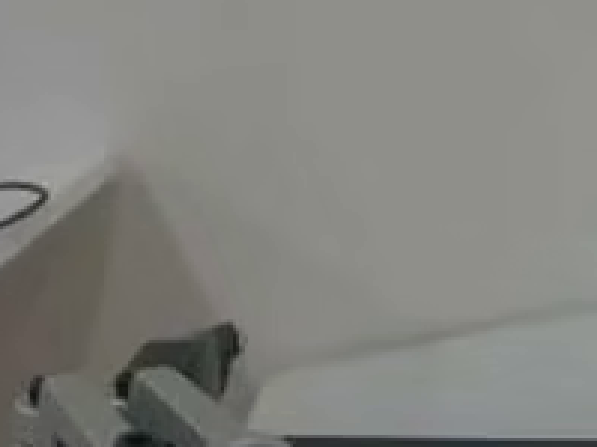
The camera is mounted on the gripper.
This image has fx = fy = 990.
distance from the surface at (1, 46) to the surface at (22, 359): 10.5 inches.
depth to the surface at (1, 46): 30.7 inches.
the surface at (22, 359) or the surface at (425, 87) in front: The surface at (425, 87).
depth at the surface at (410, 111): 28.4 inches.
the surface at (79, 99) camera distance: 30.7 inches.
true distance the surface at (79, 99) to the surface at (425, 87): 10.7 inches.
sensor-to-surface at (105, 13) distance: 29.6 inches.
